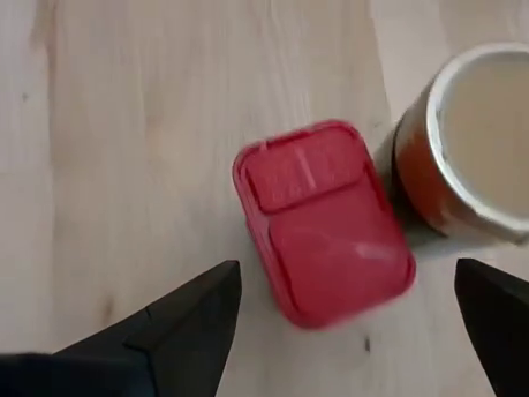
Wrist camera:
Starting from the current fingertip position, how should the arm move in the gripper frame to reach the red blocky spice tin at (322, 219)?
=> 0.7 cm to the left, 1.0 cm up, 1.7 cm forward.
